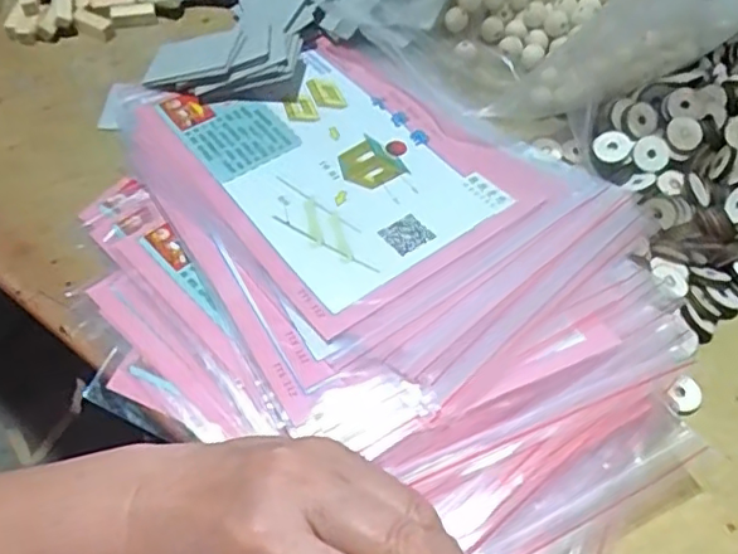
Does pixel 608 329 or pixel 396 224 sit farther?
pixel 396 224

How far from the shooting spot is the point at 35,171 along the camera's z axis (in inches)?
15.99

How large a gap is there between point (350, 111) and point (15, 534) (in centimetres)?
28.4

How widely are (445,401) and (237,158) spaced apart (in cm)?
19.9

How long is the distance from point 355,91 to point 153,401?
0.750ft

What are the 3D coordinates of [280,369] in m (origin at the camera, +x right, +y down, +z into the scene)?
(-0.042, 0.043, 0.329)

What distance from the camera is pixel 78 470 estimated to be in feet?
0.99

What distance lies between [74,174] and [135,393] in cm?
14.7

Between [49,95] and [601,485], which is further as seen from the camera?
[49,95]

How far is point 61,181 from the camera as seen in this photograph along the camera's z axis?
0.40m

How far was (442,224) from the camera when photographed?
0.37 meters

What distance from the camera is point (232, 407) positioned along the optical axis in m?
0.33

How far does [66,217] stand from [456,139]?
0.23 meters

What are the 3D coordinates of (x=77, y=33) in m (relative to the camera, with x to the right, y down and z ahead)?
(-0.204, -0.171, 0.493)

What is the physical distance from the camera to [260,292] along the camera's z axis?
1.167ft

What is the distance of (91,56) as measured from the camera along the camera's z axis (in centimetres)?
49.0

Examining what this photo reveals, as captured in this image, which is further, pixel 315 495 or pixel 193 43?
pixel 193 43

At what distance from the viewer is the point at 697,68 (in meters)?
0.44

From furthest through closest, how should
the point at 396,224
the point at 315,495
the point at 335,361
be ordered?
the point at 396,224, the point at 335,361, the point at 315,495

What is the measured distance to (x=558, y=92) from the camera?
432 millimetres

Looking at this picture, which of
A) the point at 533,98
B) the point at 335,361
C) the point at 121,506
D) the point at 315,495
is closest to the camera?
the point at 315,495

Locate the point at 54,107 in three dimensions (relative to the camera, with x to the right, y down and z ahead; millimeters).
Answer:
(-206, -111, 460)

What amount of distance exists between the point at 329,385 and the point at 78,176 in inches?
8.03
